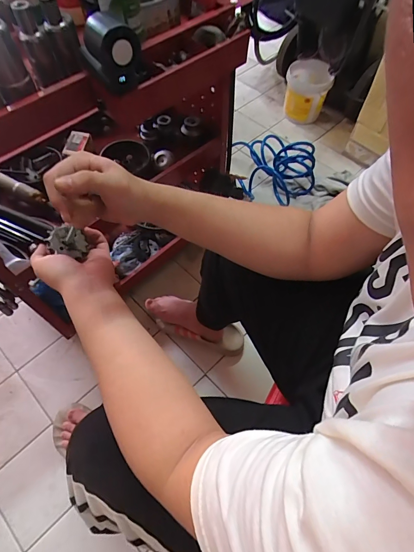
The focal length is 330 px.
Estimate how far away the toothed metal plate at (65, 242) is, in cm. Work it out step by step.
Opposite edges: (49, 235), (90, 249)
Actual size ≈ 6.1 cm
Size in pixels = √((90 − 49)² + (249 − 235)²) = 43 px
Depth = focal length × actual size ÷ size in pixels = 330 × 6.1 ÷ 43 = 46.8 cm
